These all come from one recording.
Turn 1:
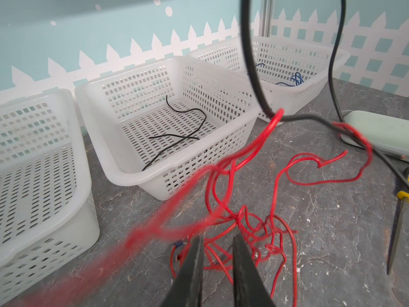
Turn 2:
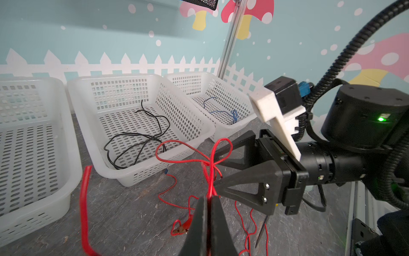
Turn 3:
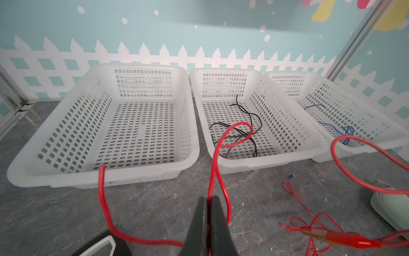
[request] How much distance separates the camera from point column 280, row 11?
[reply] Maybe 465 millimeters.
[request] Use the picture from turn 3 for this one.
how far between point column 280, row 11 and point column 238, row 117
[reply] 348 millimeters or so.
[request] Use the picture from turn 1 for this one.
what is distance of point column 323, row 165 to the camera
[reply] Roughly 284 millimeters from the viewpoint.
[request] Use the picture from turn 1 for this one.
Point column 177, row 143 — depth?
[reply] Depth: 370 millimeters.
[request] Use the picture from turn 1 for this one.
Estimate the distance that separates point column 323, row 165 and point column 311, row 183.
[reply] My estimate is 43 millimeters.
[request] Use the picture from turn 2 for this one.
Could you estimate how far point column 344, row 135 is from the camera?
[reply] Roughly 166 millimeters from the viewpoint.
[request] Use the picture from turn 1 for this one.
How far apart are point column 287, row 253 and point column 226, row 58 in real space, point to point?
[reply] It comes to 538 millimeters.
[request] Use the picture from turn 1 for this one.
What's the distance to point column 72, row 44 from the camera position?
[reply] Point column 72, row 44 sits about 393 millimeters away.
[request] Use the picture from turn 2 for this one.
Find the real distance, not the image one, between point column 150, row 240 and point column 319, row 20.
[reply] 774 millimeters or so.
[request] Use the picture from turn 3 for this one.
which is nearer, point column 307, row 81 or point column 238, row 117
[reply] Point column 238, row 117 is closest.
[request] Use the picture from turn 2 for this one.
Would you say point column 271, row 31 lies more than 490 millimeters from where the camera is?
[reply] yep
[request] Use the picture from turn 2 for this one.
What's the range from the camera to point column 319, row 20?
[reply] Its depth is about 504 millimeters.
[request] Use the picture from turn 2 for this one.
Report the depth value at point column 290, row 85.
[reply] That's 146 millimeters.
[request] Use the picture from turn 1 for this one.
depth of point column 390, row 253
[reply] That's 194 millimeters.
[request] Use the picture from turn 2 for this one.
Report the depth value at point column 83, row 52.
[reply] 410 millimeters from the camera.
